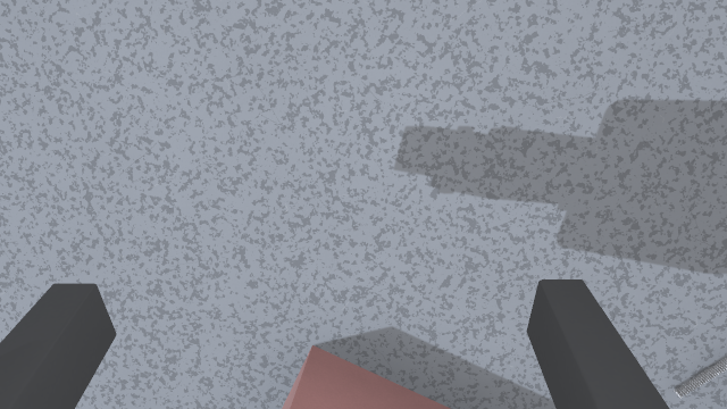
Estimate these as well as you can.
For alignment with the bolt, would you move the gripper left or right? Right.
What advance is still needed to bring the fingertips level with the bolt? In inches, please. 2.1 inches.
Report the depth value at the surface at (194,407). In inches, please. 8.6 inches.
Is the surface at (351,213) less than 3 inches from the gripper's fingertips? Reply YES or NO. NO.
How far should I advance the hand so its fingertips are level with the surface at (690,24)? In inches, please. 4.2 inches.
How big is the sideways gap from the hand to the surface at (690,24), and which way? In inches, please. 5.0 inches right.
